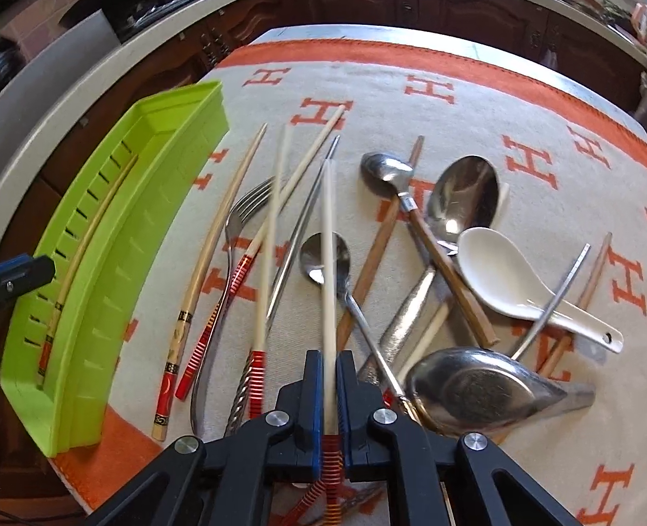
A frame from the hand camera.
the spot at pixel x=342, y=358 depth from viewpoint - 4.3 inches.
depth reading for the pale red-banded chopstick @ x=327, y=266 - 5.9 inches.
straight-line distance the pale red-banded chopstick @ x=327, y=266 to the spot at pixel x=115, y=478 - 7.8 inches.
